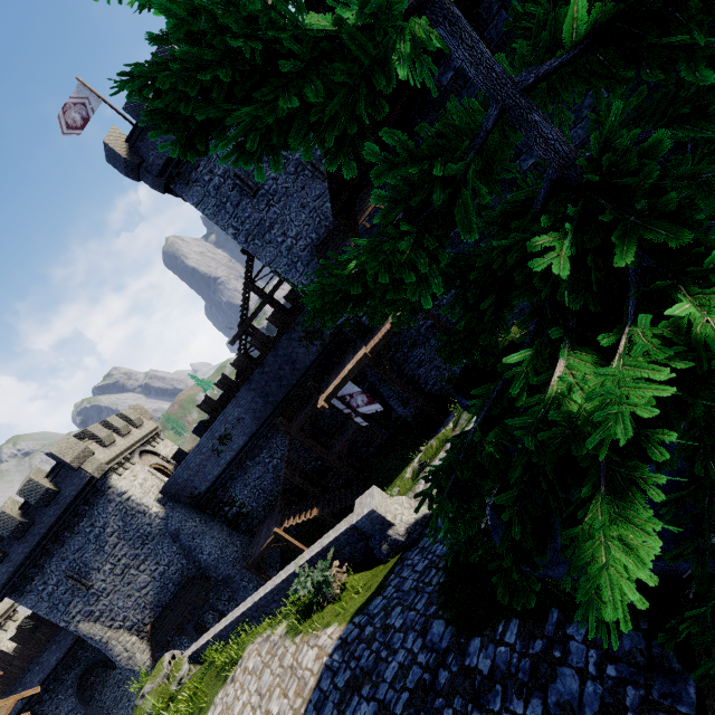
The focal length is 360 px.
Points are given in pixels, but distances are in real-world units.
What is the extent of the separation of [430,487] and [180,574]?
29394 mm

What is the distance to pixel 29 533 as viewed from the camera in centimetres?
2252

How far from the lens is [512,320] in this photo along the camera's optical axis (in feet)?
68.1

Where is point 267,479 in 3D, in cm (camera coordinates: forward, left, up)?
(2652, 667, -907)

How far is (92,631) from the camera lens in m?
23.9

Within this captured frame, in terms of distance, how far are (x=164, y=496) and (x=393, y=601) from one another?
23.0 meters

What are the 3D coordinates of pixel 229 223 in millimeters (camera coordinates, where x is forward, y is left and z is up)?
(20188, 7223, 7539)

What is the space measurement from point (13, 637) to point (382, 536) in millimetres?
32473

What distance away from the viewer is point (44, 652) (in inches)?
1033

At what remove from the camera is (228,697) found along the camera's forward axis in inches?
419

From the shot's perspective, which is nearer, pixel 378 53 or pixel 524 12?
pixel 378 53

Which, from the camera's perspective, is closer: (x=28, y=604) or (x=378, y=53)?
(x=378, y=53)

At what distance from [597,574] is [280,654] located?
39.3 ft

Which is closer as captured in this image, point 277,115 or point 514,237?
point 277,115

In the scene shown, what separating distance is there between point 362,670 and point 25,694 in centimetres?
1047

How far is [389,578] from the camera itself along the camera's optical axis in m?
9.84

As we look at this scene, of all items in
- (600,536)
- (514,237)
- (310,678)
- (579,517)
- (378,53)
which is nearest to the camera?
(600,536)

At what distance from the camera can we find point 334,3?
2477mm

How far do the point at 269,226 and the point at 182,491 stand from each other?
766 inches

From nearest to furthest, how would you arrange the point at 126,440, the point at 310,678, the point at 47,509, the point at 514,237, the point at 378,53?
the point at 378,53 < the point at 514,237 < the point at 310,678 < the point at 47,509 < the point at 126,440

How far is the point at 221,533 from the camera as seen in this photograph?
83.0 ft

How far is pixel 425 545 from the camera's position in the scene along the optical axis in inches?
396

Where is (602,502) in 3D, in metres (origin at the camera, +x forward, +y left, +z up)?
(1.26, -0.86, -0.51)
